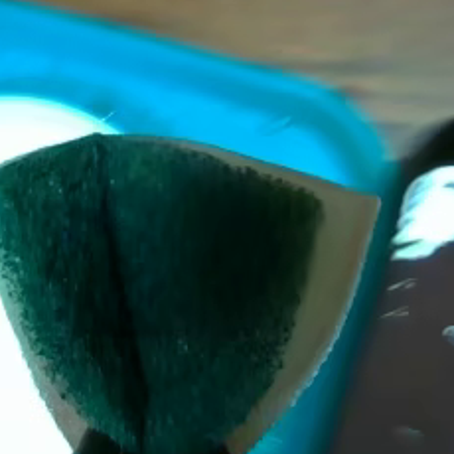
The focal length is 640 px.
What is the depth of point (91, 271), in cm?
8.5
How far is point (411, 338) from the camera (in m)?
0.230
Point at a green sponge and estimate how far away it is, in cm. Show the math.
Pixel: (149, 237)
Endpoints: (84, 419), (165, 142)
Size in pixels = √((165 - 84)² + (419 - 142)²) = 289 px
Physical size ≈ 3.8 cm
Distance from the camera = focal length × physical size / size in pixels = 640 × 3.8 / 289 = 8.4 cm
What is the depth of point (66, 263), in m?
0.087
